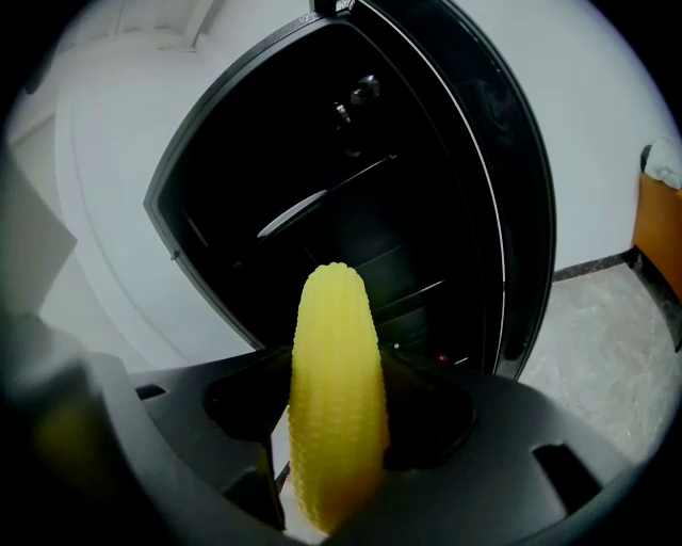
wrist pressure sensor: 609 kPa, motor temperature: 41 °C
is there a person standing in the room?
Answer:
no, nobody in view
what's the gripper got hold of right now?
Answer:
it looks like it's holding a yellow corn cob.
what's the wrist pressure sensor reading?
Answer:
the wrist pressure sensor reads 609 kPa.
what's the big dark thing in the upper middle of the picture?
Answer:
it looks like an open black fridge or cabinet with a dark interior.
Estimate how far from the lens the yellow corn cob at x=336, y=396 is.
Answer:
6.7 cm
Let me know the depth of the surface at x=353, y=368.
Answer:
7.7 cm
